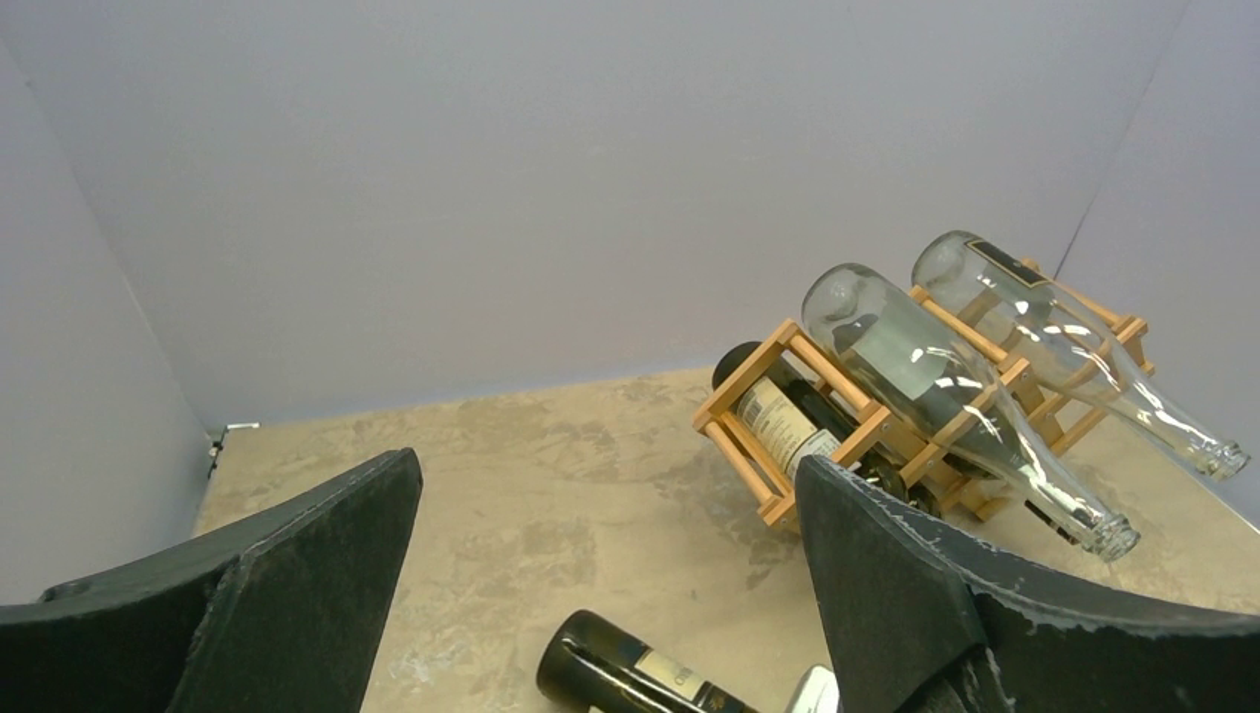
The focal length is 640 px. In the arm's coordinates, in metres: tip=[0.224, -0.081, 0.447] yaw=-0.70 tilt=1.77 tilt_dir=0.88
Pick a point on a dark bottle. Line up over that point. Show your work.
Dark bottle: pixel (605, 675)
Where the gripper would land: below the picture
Error right in the picture ≈ -0.006 m
Error up in the picture ≈ 0.134 m
Picture right, in the arm's axes = (cos(yaw), sin(yaw)) = (cos(-0.70), sin(-0.70)) = (0.765, -0.644)
Picture up, in the arm's axes = (-sin(yaw), cos(yaw)) = (0.644, 0.765)
Move = error right · picture right + error up · picture up = -0.006 · (0.765, -0.644) + 0.134 · (0.644, 0.765) = (0.082, 0.106) m
Target = tip + move = (0.224, -0.081) + (0.082, 0.106) = (0.306, 0.025) m
Distance to move = √(0.082² + 0.106²) = 0.134 m
Lined up to begin with (within 0.02 m)? 0.134 ≥ 0.02, so no
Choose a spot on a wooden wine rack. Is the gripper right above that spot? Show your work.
Wooden wine rack: pixel (881, 430)
Where the gripper would land: below the picture
Error right in the picture ≈ 0.193 m
Error up in the picture ≈ 0.242 m
Picture right, in the arm's axes = (cos(yaw), sin(yaw)) = (cos(-0.70), sin(-0.70)) = (0.765, -0.644)
Picture up, in the arm's axes = (-sin(yaw), cos(yaw)) = (0.644, 0.765)
Move = error right · picture right + error up · picture up = 0.193 · (0.765, -0.644) + 0.242 · (0.644, 0.765) = (0.303, 0.061) m
Target = tip + move = (0.224, -0.081) + (0.303, 0.061) = (0.527, -0.020) m
Distance to move = √(0.303² + 0.061²) = 0.309 m
Lined up (within 0.02 m)? 0.309 ≥ 0.02, so no
